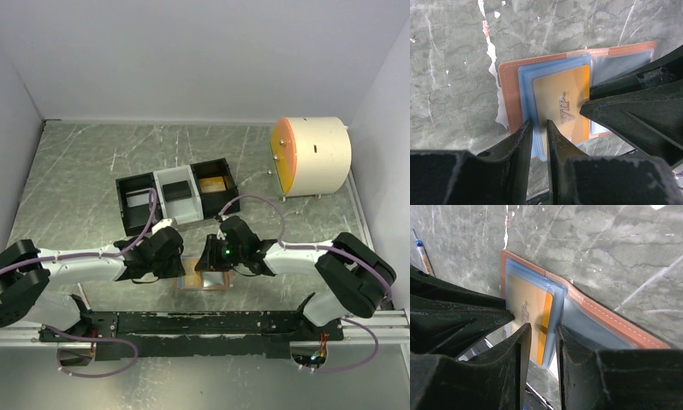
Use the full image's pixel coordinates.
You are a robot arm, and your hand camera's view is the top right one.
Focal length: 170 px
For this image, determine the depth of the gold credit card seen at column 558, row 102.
I'd say 0.150m.
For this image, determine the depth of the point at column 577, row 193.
I'd say 0.031m.
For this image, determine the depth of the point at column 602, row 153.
I'd say 0.230m.
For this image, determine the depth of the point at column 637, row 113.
I'd say 0.124m.
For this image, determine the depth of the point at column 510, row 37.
I'd say 0.123m.
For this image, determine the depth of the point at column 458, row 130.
I'd say 0.134m.
